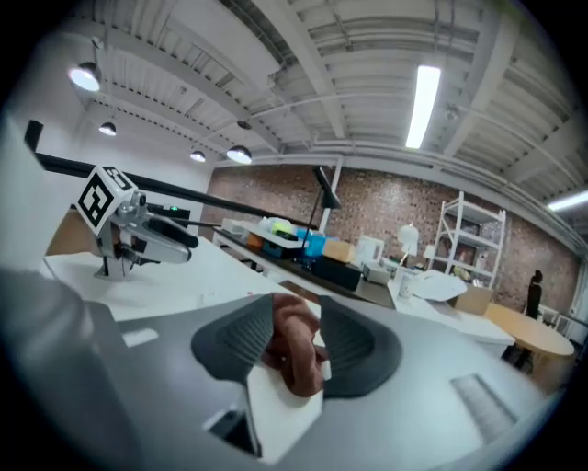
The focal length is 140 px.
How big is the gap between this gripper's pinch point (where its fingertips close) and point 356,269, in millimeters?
485

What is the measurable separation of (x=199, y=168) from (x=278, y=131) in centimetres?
378.7

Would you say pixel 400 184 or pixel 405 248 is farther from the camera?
pixel 400 184

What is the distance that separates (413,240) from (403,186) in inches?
82.80

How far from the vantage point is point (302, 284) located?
1.935 feet

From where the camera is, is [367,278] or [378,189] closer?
[367,278]

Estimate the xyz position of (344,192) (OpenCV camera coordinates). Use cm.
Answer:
(99.6, -75.7, 271.0)

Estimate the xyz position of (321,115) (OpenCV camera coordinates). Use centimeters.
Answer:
(47.5, -211.5, 212.6)

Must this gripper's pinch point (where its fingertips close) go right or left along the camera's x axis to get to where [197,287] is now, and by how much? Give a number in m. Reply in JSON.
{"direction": "left", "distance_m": 0.212}

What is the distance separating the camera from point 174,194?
2.444 feet

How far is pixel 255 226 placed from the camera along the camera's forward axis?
81.1cm

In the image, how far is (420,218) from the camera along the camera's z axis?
1.97 m

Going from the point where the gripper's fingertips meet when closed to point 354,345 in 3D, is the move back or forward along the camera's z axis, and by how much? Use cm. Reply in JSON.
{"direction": "back", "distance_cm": 4.7}

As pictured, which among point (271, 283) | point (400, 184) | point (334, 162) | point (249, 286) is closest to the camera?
point (249, 286)

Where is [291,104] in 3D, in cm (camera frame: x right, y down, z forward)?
(-5.5, -182.4, 161.7)

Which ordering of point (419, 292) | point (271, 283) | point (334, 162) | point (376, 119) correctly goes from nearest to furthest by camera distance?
point (271, 283), point (419, 292), point (376, 119), point (334, 162)

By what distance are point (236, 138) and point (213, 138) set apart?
0.79 m

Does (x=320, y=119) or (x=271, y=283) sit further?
(x=320, y=119)

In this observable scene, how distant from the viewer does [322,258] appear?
22.89 inches

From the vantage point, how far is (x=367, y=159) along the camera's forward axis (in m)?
2.49

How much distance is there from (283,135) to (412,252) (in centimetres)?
365.1

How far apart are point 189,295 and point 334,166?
3.25 m

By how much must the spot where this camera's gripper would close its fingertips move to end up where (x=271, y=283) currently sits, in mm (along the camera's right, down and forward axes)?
(-64, 107, 284)

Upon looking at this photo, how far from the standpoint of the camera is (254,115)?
202.5 cm

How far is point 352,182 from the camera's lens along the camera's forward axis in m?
2.64

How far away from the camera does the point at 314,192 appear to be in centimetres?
304.6

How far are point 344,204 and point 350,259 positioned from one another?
7.463 ft
